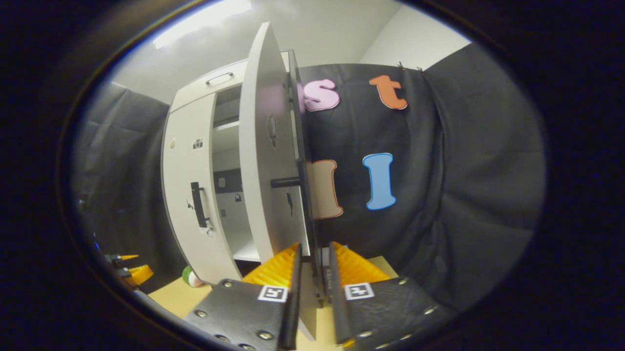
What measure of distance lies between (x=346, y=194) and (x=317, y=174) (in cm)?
17.8

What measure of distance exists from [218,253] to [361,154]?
0.73 meters

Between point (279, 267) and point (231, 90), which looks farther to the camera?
point (231, 90)

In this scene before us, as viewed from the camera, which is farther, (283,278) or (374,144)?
(374,144)

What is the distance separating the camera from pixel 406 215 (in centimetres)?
70.5

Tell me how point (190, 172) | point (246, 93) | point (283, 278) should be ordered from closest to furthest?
point (283, 278)
point (246, 93)
point (190, 172)

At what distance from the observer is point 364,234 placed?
0.74m

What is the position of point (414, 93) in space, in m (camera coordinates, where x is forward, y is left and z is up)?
(0.624, -0.577, 0.560)

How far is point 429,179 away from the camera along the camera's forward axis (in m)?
0.67

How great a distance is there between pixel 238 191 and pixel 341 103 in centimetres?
71.5

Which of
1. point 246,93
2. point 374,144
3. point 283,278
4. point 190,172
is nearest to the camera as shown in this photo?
point 283,278

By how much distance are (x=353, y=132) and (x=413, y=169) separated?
0.38 metres

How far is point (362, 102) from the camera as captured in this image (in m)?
0.69

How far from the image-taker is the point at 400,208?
0.71m

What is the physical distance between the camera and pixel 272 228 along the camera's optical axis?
12.0 centimetres

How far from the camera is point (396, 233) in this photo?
730 millimetres

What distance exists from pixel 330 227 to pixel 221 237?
52.5 cm

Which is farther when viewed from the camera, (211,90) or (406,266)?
(406,266)

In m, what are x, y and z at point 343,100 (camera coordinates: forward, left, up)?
(0.703, -0.155, 0.465)

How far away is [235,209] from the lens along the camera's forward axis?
68.4cm

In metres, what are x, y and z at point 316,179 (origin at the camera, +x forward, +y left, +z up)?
(0.708, -0.014, -0.001)

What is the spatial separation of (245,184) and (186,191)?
405mm

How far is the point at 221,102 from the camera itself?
449mm
